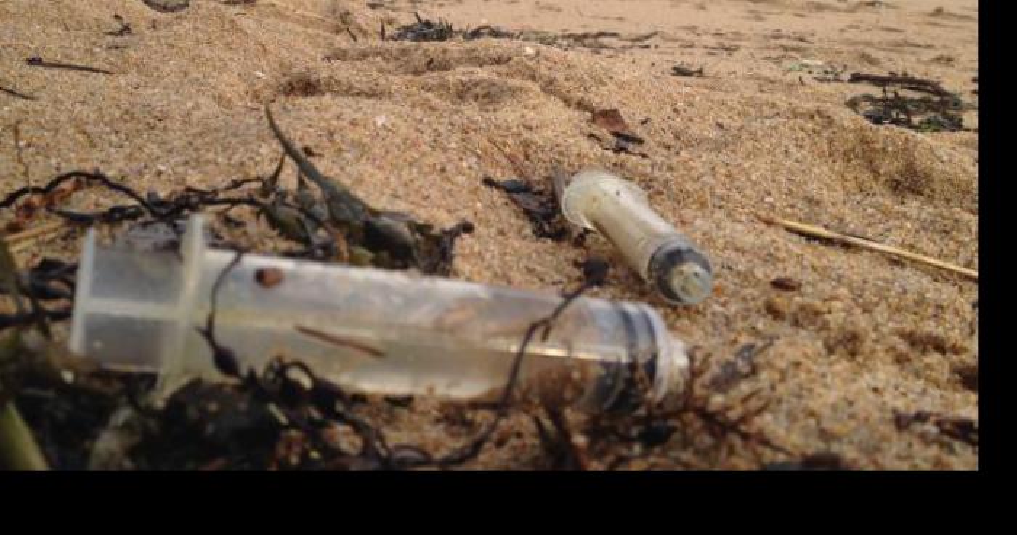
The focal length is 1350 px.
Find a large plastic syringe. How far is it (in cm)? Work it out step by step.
Pixel: (366, 326)
Endpoints: (79, 295), (685, 361)
Size in pixels = sqrt((685 - 79)^2 + (361 - 295)^2) = 610 px
Real size: about 11.5 cm
Distance = focal length * real size / size in pixels = 1350 * 11.5 / 610 = 25.5 cm
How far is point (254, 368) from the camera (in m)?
0.249
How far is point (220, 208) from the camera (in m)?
0.306
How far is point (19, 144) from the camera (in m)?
0.343
